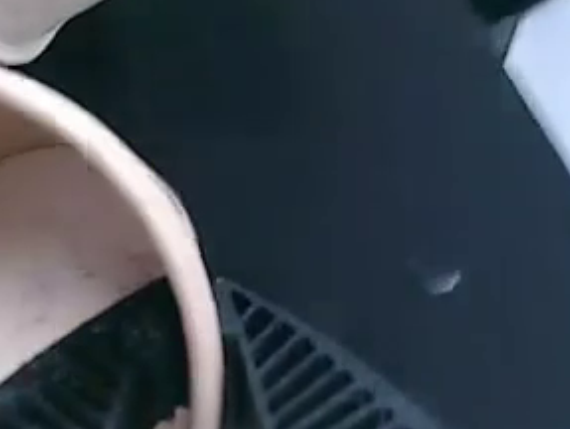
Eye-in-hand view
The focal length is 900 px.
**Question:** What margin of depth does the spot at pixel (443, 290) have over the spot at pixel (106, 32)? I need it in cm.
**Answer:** 9.9 cm.

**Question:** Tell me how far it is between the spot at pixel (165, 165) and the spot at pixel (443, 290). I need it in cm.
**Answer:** 15.7 cm.

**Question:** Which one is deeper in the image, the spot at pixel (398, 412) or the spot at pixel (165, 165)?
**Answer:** The spot at pixel (165, 165).

